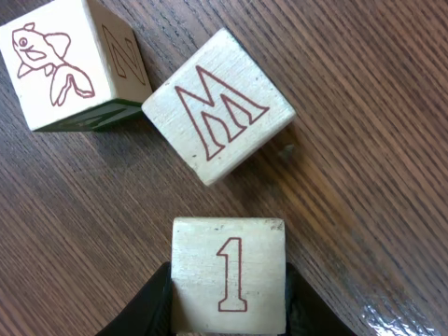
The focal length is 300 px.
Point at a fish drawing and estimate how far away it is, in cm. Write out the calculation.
Position in the image: (64, 64)
Opposite edges: (27, 23), (64, 100)
Size in the image = √((64 − 27)² + (100 − 23)²) = 85 px
Physical size ≈ 2.4 cm
Depth = focal length × physical size ÷ size in the image = 300 × 2.4 ÷ 85 = 8.5 cm
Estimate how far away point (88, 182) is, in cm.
11.9
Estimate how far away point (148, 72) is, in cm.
11.0
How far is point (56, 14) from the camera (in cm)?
8.1
